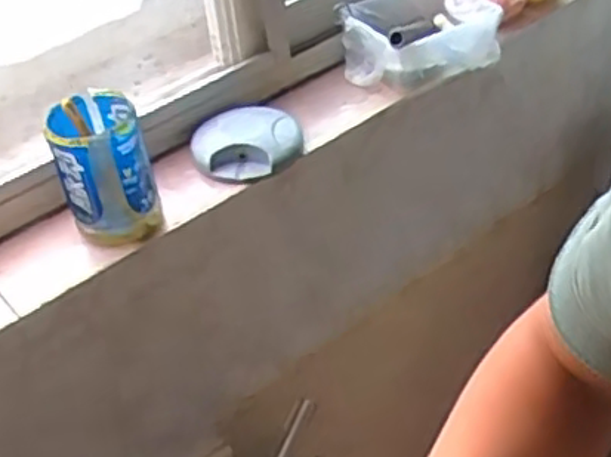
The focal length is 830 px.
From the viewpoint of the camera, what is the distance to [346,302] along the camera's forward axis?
1.089 m

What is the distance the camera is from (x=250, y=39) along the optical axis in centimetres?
96.7

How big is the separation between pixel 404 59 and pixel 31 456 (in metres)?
0.582

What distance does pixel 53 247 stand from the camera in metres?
0.842

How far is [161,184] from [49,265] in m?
0.147

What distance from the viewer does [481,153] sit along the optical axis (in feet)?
3.754

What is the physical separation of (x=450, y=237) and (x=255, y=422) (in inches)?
15.09

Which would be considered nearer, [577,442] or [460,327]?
[577,442]

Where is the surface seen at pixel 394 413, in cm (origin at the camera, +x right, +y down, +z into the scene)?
(13.6, 28.4, 126.8)

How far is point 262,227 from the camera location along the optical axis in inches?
35.79

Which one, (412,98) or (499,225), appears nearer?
(412,98)

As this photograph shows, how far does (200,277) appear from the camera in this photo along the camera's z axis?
2.872 ft

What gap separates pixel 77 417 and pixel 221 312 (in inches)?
7.49

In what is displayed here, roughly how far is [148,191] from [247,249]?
5.97 inches

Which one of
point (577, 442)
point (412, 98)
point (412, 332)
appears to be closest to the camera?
point (577, 442)

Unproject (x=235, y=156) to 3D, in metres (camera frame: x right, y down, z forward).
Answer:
(-0.074, -0.077, 0.884)

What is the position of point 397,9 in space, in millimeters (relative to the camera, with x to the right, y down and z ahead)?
(114, -273, 1038)

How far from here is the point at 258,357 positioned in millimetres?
1014

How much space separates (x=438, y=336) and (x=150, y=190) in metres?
0.622

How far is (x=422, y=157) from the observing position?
41.80 inches

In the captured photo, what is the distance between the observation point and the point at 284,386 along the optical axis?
107.0 cm

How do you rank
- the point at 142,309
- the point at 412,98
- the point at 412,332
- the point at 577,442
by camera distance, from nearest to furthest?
the point at 577,442 < the point at 142,309 < the point at 412,98 < the point at 412,332

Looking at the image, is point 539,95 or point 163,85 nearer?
point 163,85
